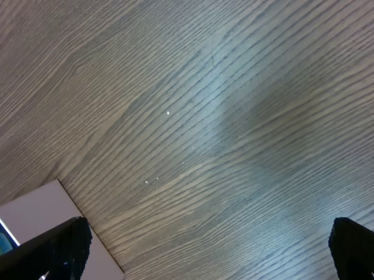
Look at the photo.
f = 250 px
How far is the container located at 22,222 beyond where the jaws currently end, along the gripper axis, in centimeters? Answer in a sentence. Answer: In the gripper's forward direction, the gap from the tips to the container located at 22,222 measures 16.5 centimeters.
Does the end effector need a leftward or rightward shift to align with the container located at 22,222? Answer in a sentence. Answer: With the gripper as reference, the container located at 22,222 sits to the left.
